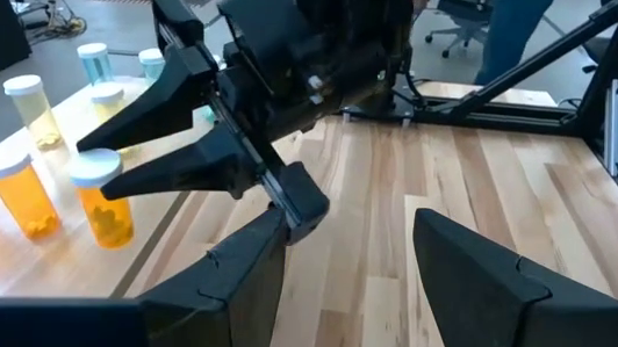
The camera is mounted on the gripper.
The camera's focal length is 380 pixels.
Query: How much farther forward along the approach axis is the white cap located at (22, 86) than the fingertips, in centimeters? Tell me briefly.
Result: Approximately 21.2 centimeters.
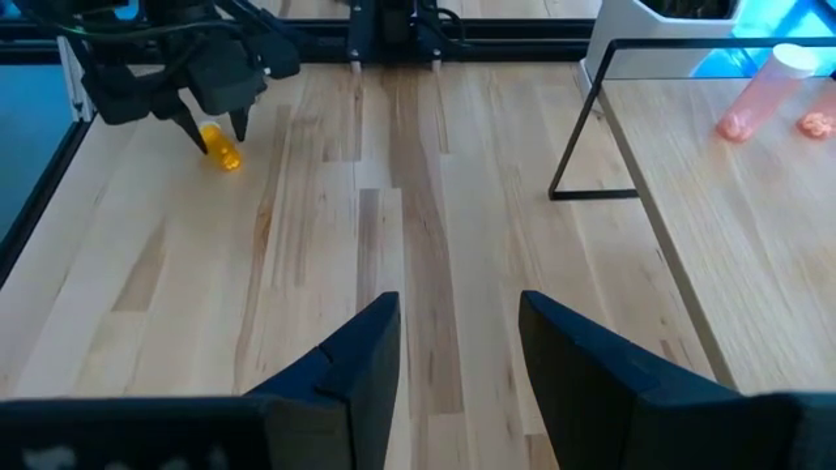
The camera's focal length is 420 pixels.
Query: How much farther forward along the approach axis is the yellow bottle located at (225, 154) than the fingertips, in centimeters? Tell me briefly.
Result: Approximately 35.8 centimeters.
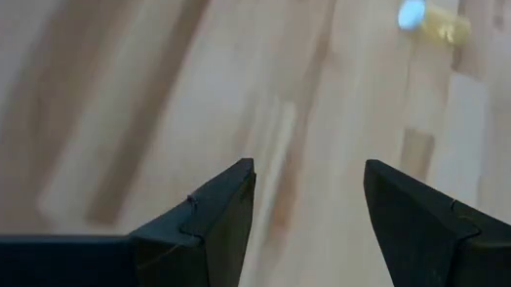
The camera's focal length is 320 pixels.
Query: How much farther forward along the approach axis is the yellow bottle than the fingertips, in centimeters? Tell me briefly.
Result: Approximately 21.3 centimeters.
